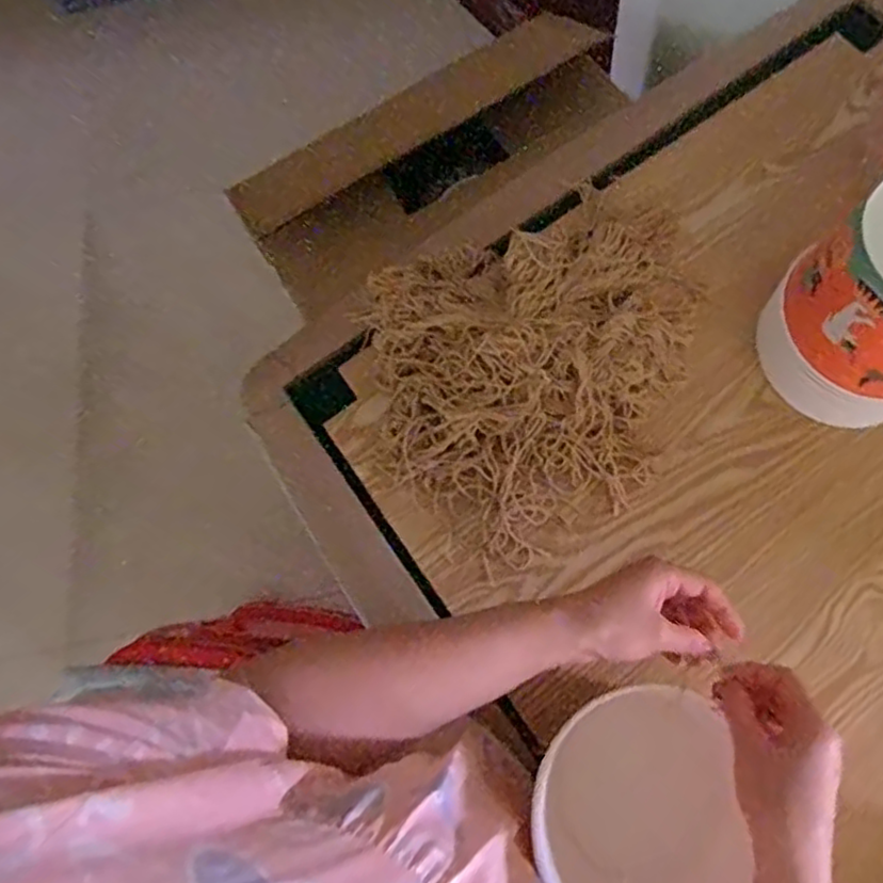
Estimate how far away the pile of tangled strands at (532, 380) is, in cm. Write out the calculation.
Edge pixels: (524, 232), (524, 568)
Real size ≈ 31.8 cm
Size in pixels = 568 − 232 = 336 px
Focal length ≈ 690 px
Depth = focal length × real size ÷ size in pixels = 690 × 31.8 ÷ 336 = 65.3 cm
